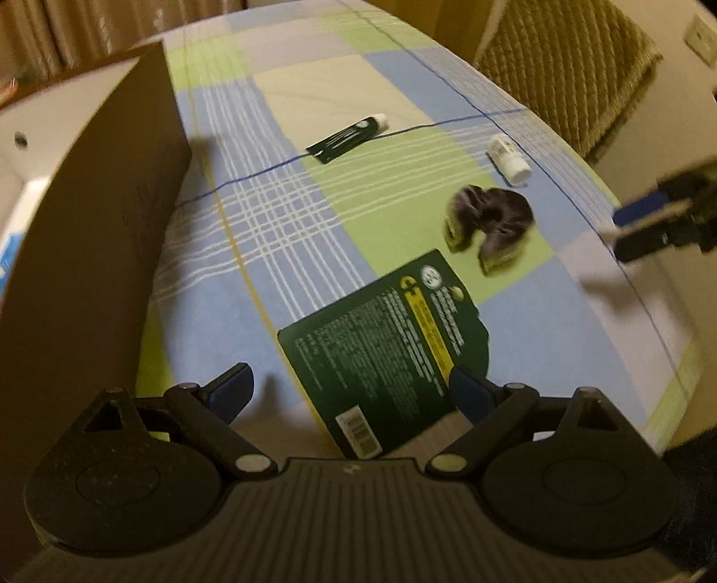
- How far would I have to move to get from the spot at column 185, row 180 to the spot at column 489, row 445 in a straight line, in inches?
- Looks like 10.5 inches.
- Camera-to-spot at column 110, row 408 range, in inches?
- Around 2.7 inches.
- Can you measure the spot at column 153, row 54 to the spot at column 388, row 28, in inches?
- Around 16.5 inches, point to point.
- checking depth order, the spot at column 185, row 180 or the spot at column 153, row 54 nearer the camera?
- Should be the spot at column 153, row 54.
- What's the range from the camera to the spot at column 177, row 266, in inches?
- That's 7.9 inches.
